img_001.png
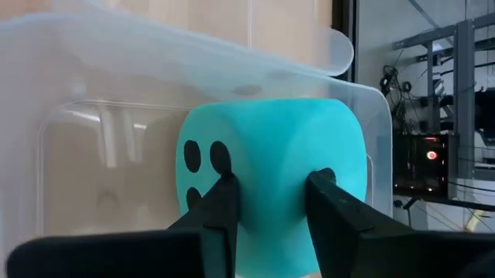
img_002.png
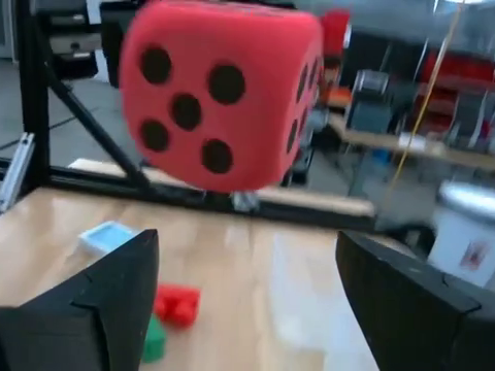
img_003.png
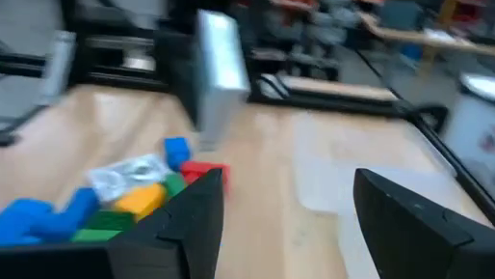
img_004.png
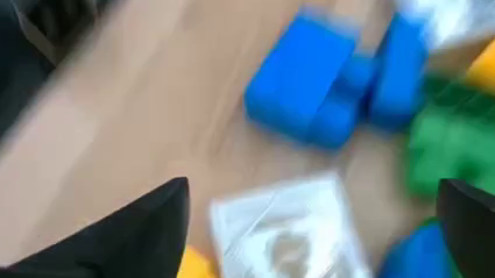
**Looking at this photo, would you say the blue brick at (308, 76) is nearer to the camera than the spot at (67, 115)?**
Yes.

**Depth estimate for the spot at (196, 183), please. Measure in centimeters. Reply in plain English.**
The depth at the spot at (196, 183) is 20.8 cm.

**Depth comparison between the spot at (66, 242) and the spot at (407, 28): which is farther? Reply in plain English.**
Out of the spot at (66, 242) and the spot at (407, 28), the one further from the camera is the spot at (407, 28).

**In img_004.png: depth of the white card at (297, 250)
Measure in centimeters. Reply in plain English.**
The distance from the camera to the white card at (297, 250) comes out to 18.0 cm.

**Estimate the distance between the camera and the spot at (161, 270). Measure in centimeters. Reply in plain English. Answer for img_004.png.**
The spot at (161, 270) lies at roughly 8.8 cm from the camera.

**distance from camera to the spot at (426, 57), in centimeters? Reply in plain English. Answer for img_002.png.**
The spot at (426, 57) is at a depth of 385.3 cm.

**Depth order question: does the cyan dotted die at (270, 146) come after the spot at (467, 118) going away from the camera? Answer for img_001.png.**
No.

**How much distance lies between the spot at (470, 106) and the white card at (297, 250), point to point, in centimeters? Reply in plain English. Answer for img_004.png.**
From the spot at (470, 106) to the white card at (297, 250) it is 11.5 cm.

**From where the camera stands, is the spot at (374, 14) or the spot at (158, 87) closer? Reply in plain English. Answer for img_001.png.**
Of the spot at (158, 87) and the spot at (374, 14), the one nearer the lens is the spot at (158, 87).

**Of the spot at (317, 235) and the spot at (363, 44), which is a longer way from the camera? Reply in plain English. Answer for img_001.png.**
As for the spot at (317, 235) and the spot at (363, 44), the farther away is the spot at (363, 44).

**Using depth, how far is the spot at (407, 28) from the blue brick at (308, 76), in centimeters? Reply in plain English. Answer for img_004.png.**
The spot at (407, 28) and the blue brick at (308, 76) are 6.3 cm apart.

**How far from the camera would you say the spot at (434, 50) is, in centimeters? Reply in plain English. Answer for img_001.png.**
The spot at (434, 50) has a depth from the camera of 222.2 cm.

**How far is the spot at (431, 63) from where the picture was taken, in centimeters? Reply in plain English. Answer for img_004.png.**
The distance between the lens and the spot at (431, 63) is 21.9 cm.

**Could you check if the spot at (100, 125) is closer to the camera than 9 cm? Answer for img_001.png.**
No.

